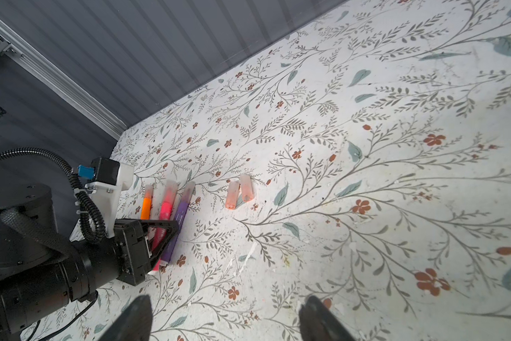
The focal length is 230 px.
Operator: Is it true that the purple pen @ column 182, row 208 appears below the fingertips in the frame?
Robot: No.
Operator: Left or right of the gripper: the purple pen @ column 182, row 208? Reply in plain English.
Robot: To line up with the purple pen @ column 182, row 208, the gripper must shift left.
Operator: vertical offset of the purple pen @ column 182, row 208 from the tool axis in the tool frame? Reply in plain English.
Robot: The TCP, moving up or down in the gripper's own frame to center on the purple pen @ column 182, row 208, needs to go 129 millimetres down.
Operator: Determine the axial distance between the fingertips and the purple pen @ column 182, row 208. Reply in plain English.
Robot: The axial distance from the jaws to the purple pen @ column 182, row 208 is 260 millimetres.
